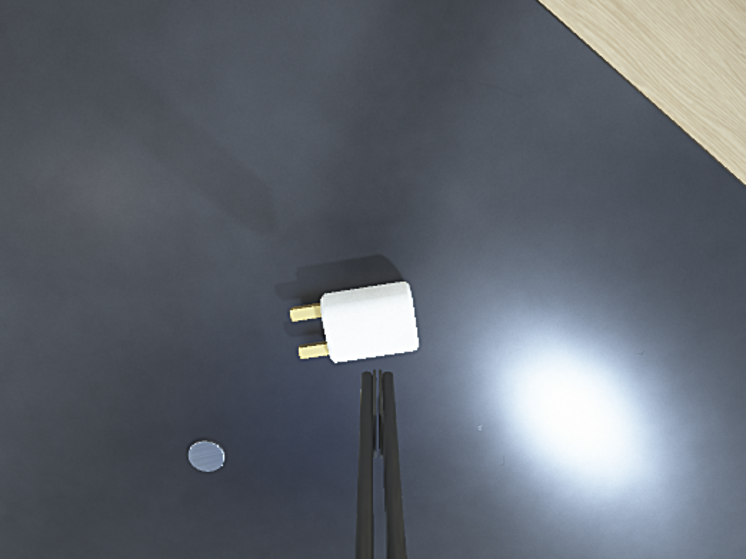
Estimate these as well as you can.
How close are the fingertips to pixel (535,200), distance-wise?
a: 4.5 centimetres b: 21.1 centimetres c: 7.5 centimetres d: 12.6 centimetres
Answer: d
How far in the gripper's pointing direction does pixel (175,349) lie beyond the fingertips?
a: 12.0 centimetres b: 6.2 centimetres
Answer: b
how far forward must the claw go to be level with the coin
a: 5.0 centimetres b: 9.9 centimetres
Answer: a
